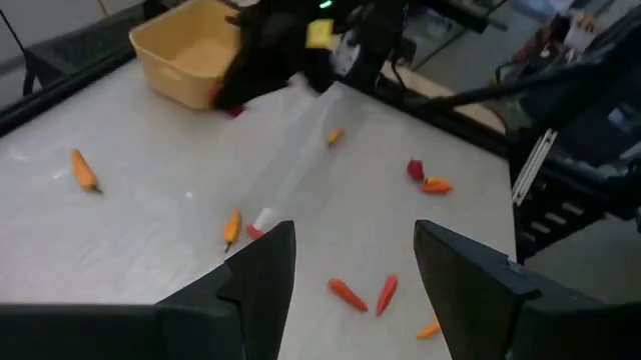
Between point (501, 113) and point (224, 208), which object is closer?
point (224, 208)

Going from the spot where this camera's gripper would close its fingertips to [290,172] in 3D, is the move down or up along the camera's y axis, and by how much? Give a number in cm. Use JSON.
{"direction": "up", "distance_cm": 3.6}

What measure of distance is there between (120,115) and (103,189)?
0.131 meters

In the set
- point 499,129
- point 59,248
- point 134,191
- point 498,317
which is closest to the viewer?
point 498,317

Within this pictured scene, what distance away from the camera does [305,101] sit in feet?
2.013

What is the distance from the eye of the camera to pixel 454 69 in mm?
3006

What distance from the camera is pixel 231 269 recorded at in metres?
0.070

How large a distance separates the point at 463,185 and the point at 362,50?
1.088 feet

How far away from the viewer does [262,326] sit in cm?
7.3

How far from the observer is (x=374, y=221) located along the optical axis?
487 millimetres

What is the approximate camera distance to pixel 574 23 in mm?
2225

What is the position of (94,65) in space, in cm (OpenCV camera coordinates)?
(-35.1, -18.2, 49.4)

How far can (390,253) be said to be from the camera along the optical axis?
0.460 meters

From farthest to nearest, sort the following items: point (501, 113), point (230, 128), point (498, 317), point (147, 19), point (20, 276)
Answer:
point (501, 113) > point (147, 19) > point (230, 128) > point (20, 276) > point (498, 317)

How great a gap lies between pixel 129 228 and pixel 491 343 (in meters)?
0.407

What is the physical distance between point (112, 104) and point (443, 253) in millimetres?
539

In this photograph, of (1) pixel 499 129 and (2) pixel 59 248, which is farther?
(1) pixel 499 129

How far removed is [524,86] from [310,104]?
0.392 m

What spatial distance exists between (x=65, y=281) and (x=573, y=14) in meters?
3.503

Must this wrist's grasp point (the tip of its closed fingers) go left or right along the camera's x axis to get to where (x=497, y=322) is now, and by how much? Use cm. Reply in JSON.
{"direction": "right", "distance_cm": 2.4}

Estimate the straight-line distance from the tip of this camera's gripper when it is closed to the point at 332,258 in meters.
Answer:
0.330

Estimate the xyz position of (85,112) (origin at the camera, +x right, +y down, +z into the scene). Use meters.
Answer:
(-0.336, -0.100, 0.455)

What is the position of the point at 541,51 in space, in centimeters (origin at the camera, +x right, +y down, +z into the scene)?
(197.6, -119.5, 290.7)

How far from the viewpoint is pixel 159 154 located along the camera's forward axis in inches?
17.69

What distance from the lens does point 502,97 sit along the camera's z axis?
0.613 m

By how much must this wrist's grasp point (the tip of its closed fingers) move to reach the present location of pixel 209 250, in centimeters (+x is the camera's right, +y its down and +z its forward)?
(-14.6, 6.2, 28.0)

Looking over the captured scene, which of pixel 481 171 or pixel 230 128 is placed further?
pixel 481 171
